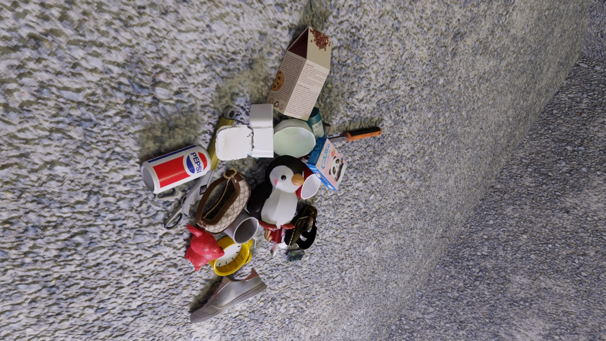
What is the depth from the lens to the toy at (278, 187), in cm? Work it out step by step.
Edges: (296, 158), (264, 222)
Real size across the line of sight ≈ 18.8 cm
Apparent size = √((296 - 264)² + (222 - 158)²) = 72 px
Focal length ≈ 430 px
Distance = focal length × real size / apparent size = 430 × 18.8 / 72 = 112.3 cm
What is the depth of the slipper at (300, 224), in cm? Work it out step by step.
Edges: (304, 205), (304, 249)
Real size across the line of sight ≈ 13.6 cm
Apparent size = 249 - 205 = 44 px
Distance = focal length × real size / apparent size = 430 × 13.6 / 44 = 132.9 cm
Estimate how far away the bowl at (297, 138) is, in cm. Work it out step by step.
Edges: (273, 139), (315, 139)
Real size across the line of sight ≈ 11.0 cm
Apparent size = 315 - 273 = 42 px
Distance = focal length × real size / apparent size = 430 × 11.0 / 42 = 112.6 cm
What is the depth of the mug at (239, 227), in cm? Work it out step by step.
Edges: (255, 217), (234, 242)
Real size across the line of sight ≈ 8.6 cm
Apparent size = √((255 - 234)² + (242 - 217)²) = 33 px
Distance = focal length × real size / apparent size = 430 × 8.6 / 33 = 112.1 cm
